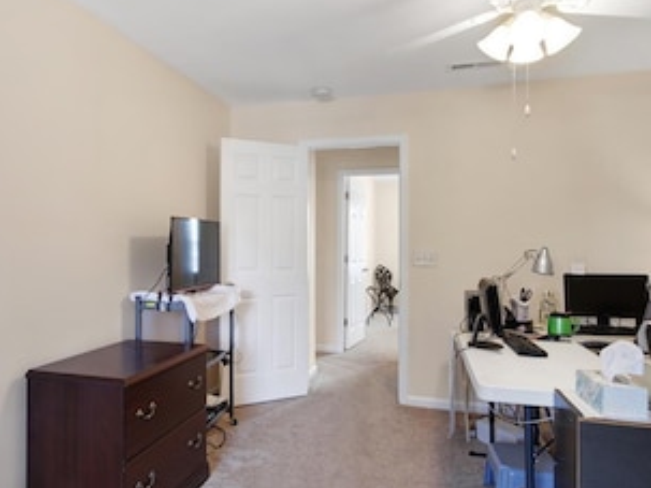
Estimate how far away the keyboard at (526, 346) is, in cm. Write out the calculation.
Edge pixels: (505, 330), (543, 358)
Real size: about 23.4 cm
Size in pixels = sqrt((543 - 505)^2 + (358 - 330)^2) = 47 px
Focal length: about 490 px
Depth = focal length * real size / size in pixels = 490 * 23.4 / 47 = 244.0 cm
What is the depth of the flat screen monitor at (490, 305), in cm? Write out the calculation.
Edge pixels: (488, 277), (489, 335)
Real size: about 31.4 cm
Size in pixels = sqrt((489 - 488)^2 + (335 - 277)^2) = 58 px
Depth = focal length * real size / size in pixels = 490 * 31.4 / 58 = 265.3 cm
